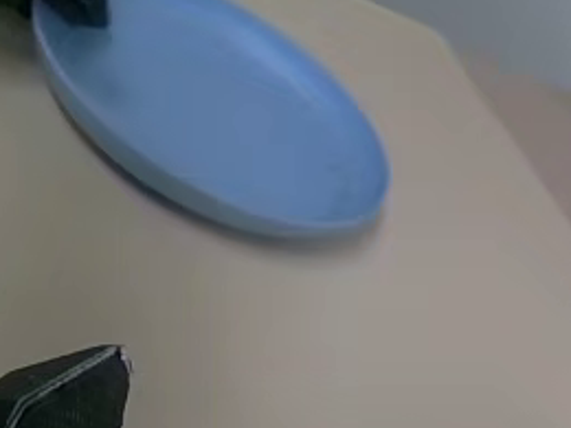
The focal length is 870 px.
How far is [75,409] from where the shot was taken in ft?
0.279

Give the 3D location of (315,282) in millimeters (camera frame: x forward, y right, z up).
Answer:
(402, 14, -32)

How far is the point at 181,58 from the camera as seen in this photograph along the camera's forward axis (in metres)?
0.490

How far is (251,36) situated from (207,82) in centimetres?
5.8

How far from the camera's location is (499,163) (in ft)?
2.114

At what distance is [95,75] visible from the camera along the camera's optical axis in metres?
0.423

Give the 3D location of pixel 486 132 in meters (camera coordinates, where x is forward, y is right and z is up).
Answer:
(0.679, 0.157, 0.062)

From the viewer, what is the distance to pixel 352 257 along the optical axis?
0.439m

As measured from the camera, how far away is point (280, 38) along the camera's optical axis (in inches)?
21.44

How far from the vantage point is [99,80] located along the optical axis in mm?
423

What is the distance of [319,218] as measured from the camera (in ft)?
1.405

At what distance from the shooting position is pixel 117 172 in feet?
1.258

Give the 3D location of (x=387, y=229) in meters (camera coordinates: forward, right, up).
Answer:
(0.481, 0.057, -0.009)

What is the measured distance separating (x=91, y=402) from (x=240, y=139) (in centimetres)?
37.3
